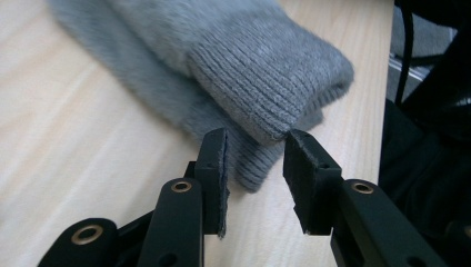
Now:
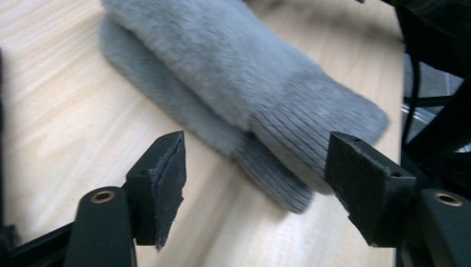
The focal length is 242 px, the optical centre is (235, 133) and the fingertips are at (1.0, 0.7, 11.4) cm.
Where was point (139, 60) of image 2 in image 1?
[89, 20]
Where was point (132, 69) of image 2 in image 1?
[82, 30]
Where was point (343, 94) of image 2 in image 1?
[296, 33]
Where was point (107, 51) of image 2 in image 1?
[54, 10]
